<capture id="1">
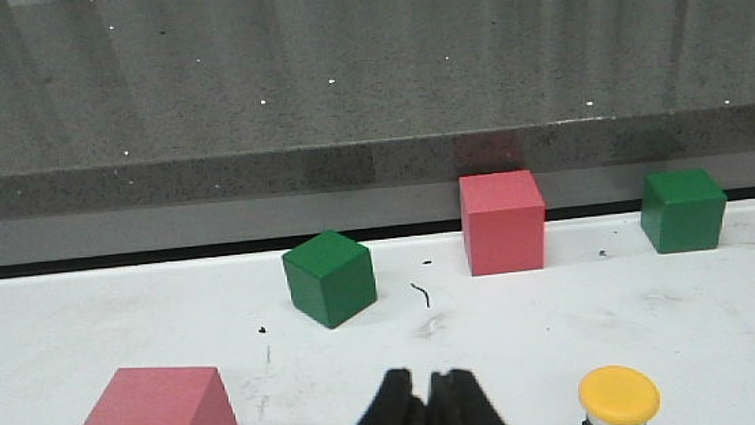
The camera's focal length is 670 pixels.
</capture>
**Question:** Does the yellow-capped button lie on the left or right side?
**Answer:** Right

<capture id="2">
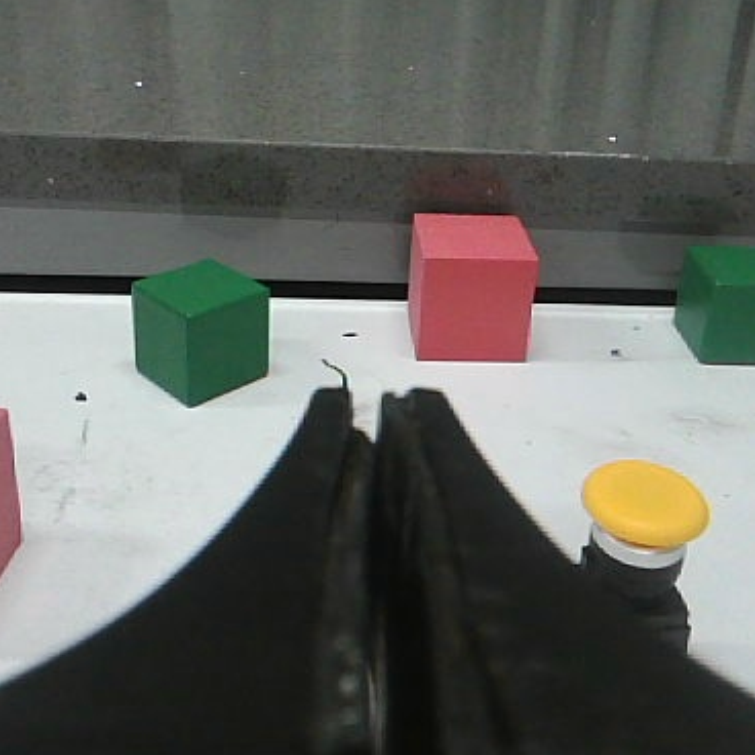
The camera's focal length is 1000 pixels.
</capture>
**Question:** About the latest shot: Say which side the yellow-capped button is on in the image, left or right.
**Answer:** Right

